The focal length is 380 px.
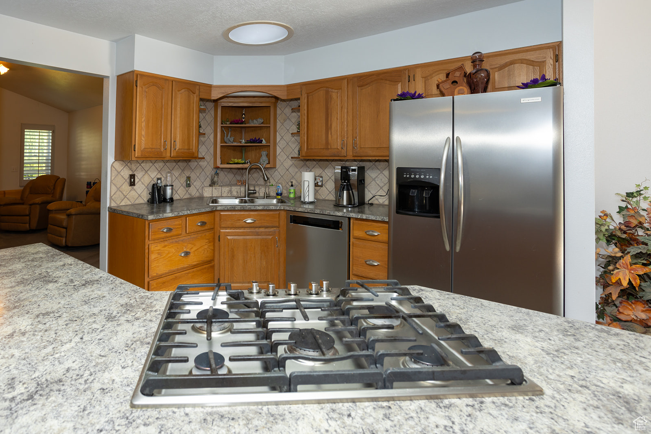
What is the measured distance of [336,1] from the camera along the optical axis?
2.68 meters

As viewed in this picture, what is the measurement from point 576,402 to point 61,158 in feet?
34.1

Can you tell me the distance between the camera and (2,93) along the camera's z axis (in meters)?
7.81

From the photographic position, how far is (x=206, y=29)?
10.6 ft

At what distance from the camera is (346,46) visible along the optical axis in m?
3.50

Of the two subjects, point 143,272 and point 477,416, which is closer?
point 477,416

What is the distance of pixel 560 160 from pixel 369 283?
1449 millimetres

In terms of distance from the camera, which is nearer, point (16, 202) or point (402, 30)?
point (402, 30)

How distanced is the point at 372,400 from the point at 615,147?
8.86ft

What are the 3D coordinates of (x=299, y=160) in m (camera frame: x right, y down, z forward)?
(-0.29, -0.62, 4.21)

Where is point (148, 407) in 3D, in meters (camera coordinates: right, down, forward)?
(-0.27, 0.29, 0.58)

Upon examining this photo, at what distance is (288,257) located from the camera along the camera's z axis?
3.53 m

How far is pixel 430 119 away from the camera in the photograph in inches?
94.4

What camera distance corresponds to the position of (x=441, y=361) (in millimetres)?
721

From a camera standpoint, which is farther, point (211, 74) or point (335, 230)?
point (211, 74)

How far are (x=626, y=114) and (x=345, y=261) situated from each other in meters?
2.13

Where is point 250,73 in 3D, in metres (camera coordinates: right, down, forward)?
(-0.78, -1.48, 3.96)

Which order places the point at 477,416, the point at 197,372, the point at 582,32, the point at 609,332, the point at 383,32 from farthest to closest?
the point at 383,32, the point at 582,32, the point at 609,332, the point at 197,372, the point at 477,416

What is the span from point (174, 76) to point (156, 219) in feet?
4.77

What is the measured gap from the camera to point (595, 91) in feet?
8.27

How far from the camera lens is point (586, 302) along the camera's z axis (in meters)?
2.12

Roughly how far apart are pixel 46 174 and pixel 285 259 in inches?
288

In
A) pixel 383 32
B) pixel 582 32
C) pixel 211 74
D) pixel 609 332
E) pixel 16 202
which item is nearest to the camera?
pixel 609 332
